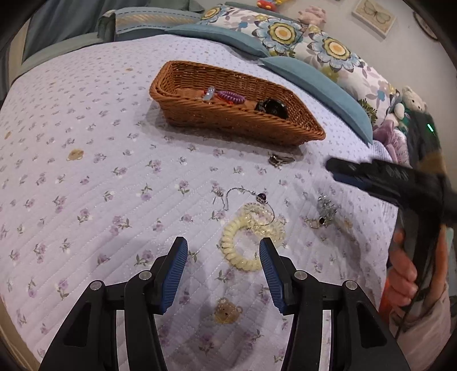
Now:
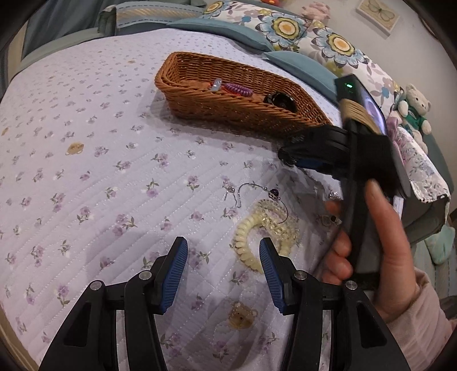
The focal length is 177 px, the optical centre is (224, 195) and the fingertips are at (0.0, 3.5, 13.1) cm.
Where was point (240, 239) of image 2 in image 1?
[226, 240]
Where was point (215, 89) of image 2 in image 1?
[207, 97]
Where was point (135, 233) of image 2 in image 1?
[129, 233]
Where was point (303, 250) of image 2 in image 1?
[289, 251]
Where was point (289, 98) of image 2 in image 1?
[280, 105]
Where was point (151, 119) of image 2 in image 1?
[147, 127]
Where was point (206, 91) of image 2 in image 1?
[198, 101]
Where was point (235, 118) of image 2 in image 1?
[226, 125]
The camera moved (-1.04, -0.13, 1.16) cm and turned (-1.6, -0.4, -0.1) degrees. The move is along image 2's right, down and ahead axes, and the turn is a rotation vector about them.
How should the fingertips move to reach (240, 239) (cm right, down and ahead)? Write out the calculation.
In image 1: (226, 240)
Lens distortion: small
With the camera's turn undone = (226, 240) rotated by (1.6, 0.4, 0.1) degrees = (227, 235)
Shift in x = 227 - 240 = -13 px
Pixels from centre = 227 - 224 = 3 px
Depth = (focal length × move right - pixels from centre × move ahead) / shift = (177 × (-1.04) - 3 × 1.16) / (-13) = (-184.08 - 3.48) / (-13) = -187.56 / (-13) = 14.4 cm
Right of the camera = (x - centre x) × depth / focal length = (240 - 224) × 14.4 / 177 = 1.3 cm
Down from the camera = (y - centre y) × depth / focal length = (239 - 195) × 14.4 / 177 = 3.6 cm
Offset = (right, down, depth) - fingertips = (1.3, 3.6, 14.4) - (0.0, 3.5, 13.1) = (1.3, 0.1, 1.3) cm
Between the fingers? maybe
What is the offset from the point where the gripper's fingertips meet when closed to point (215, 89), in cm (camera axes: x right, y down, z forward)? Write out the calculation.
In image 1: (207, 97)
Lens distortion: too large to triangulate
Depth by eye ≈ 24.4 cm
Right of the camera ≈ -1.5 cm
Down from the camera ≈ -16.9 cm
Offset = (right, down, depth) - fingertips = (-1.5, -16.9, 24.4) - (0.0, 3.5, 13.1) = (-1.5, -20.4, 11.3) cm
Between the fingers? no
